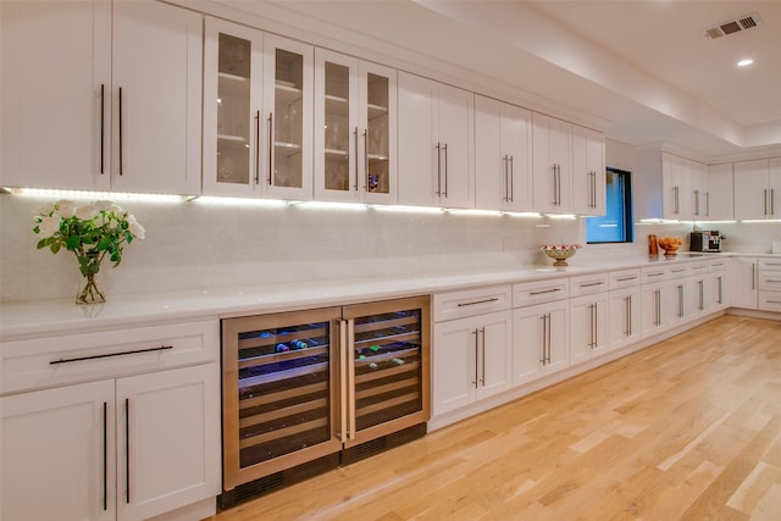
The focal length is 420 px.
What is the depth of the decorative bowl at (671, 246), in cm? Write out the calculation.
Opposite edges: (657, 243), (682, 243)
Actual span ≈ 33.0 cm
Span in pixels = 682 - 657 = 25 px
Depth = focal length * actual span / span in pixels = 420 * 33.0 / 25 = 554.4 cm
